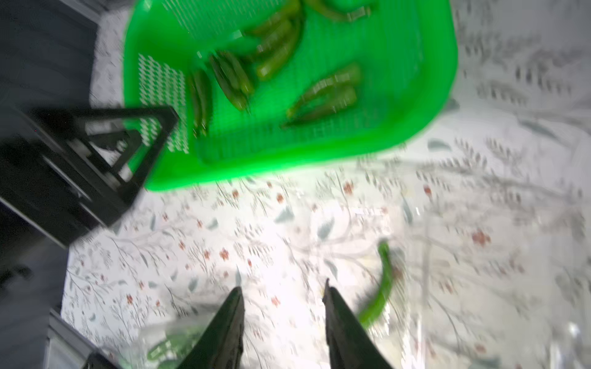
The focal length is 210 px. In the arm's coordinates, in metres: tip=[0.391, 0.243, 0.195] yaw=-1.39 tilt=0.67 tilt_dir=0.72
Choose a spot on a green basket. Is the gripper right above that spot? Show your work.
Green basket: pixel (169, 28)
Going straight down, the gripper lands at: (342, 237)
Error right in the image ≈ -0.253 m
Error up in the image ≈ 0.297 m
Image right, in the arm's axes = (cos(yaw), sin(yaw)) = (cos(-1.39), sin(-1.39)) = (0.180, -0.984)
Image up, in the arm's axes = (-sin(yaw), cos(yaw)) = (0.984, 0.180)
Move = error right × image right + error up × image up = -0.253 × (0.180, -0.984) + 0.297 × (0.984, 0.180) = (0.247, 0.302) m
New position = tip + move = (0.391, 0.243) + (0.247, 0.302) = (0.638, 0.545) m
Length of the move = √(0.247² + 0.302²) = 0.390 m
Lined up (within 0.02 m)? 0.390 ≥ 0.02, so no
